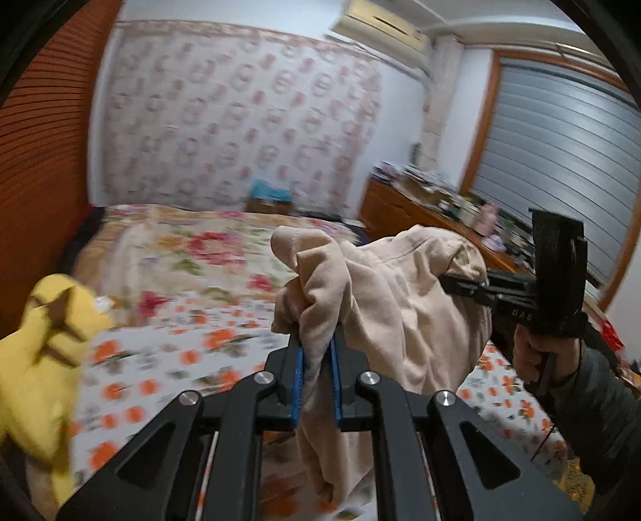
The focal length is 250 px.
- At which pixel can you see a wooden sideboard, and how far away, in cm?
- x=405, y=204, 180.2 cm
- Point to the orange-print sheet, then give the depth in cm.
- x=160, y=361, 23.6 cm
